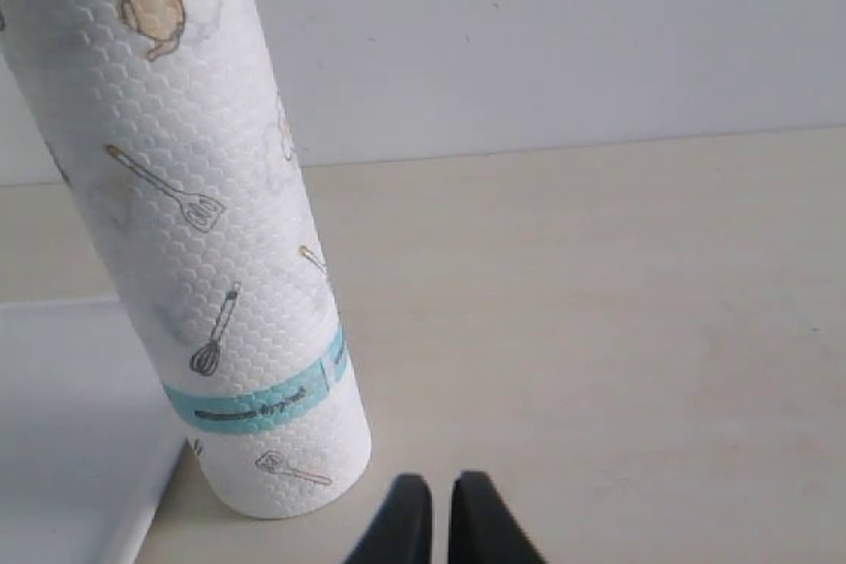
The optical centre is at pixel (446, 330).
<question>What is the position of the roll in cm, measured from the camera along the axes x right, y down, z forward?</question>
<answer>(-8.9, -7.0, 22.6)</answer>
